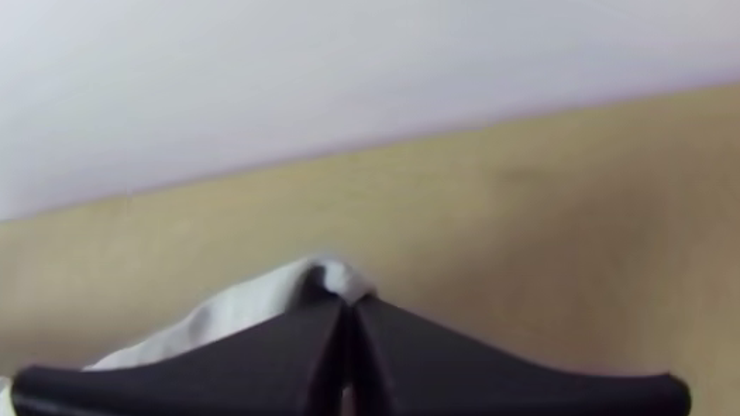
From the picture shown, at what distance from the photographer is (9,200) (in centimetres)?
40.0

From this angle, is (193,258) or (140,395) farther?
(193,258)

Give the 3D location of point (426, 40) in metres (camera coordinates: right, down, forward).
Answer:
(0.034, -0.098, 0.270)

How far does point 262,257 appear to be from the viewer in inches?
10.48

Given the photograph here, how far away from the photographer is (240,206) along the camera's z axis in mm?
298

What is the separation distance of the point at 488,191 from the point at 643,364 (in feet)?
0.388

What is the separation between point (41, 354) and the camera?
0.895 feet

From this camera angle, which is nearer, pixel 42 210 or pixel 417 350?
pixel 417 350

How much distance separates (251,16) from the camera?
25.8 centimetres

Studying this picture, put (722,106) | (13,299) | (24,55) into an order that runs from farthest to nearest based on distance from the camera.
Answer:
(13,299), (24,55), (722,106)

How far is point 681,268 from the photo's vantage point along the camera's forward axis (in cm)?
18.3

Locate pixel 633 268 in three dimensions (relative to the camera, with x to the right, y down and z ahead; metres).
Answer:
(0.117, 0.028, 0.192)

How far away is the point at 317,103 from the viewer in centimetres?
30.8

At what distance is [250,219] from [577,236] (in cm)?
18.6

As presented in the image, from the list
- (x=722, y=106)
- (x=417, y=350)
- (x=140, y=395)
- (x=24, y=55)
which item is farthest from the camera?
(x=24, y=55)

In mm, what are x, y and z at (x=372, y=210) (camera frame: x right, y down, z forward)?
(2, 2, 262)

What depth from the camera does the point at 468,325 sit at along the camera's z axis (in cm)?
20.5

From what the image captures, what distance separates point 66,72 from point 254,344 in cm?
31.4

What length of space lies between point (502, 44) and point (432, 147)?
0.076m

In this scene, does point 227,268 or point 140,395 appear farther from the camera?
point 227,268

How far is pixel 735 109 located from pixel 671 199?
83 millimetres

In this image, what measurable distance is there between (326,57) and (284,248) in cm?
11.7

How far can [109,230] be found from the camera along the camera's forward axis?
0.331 metres
